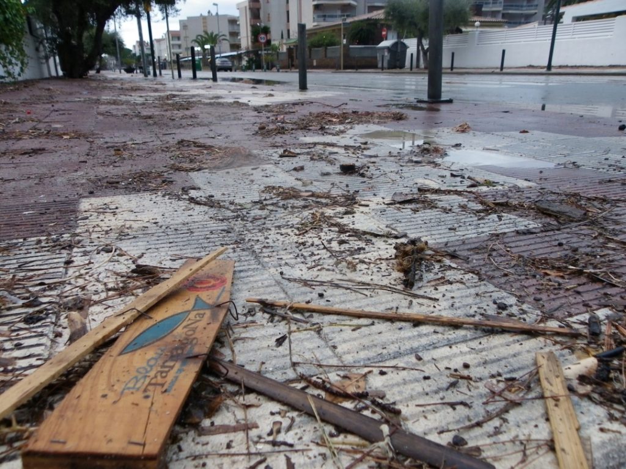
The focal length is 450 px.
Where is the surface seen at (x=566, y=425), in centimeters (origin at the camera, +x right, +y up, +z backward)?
(74, -56, -133)

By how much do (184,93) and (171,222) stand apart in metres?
14.1

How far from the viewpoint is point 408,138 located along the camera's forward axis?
5.88 metres

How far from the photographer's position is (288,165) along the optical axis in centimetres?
453

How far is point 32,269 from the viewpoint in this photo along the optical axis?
92.0 inches

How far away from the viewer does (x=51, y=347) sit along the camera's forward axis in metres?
1.70

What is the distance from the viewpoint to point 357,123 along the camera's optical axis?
7.46m

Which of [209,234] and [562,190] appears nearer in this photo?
[209,234]

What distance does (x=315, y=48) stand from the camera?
5666cm

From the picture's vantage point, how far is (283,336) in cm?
178

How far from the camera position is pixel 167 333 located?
1700mm

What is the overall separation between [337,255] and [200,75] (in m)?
40.1

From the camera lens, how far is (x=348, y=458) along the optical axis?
1248mm

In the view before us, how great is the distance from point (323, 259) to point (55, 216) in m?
1.96

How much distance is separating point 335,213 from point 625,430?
2081 mm

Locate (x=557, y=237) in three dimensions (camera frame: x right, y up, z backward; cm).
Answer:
(144, -2, -268)

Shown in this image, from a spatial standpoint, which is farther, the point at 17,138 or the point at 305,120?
the point at 305,120

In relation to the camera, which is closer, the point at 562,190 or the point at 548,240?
the point at 548,240

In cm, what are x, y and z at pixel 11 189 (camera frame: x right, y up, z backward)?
(-250, 37, -377)

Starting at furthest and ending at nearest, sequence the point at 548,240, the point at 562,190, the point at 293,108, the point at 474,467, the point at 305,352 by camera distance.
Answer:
the point at 293,108, the point at 562,190, the point at 548,240, the point at 305,352, the point at 474,467

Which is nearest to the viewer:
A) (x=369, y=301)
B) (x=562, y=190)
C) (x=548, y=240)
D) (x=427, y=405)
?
(x=427, y=405)

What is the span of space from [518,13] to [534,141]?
79497 millimetres

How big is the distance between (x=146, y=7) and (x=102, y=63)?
50965 mm
